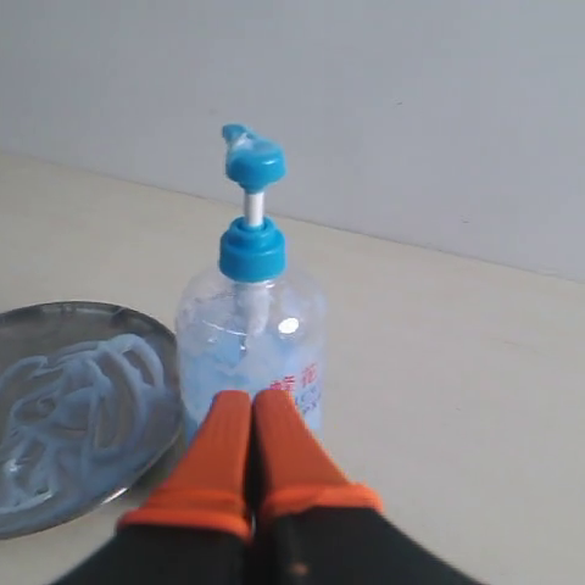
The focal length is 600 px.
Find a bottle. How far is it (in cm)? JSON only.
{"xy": [250, 317], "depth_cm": 31.9}
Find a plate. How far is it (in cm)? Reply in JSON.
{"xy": [33, 413], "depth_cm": 50.9}
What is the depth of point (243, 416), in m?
0.103
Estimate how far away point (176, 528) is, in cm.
7.2
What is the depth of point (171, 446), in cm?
47.3
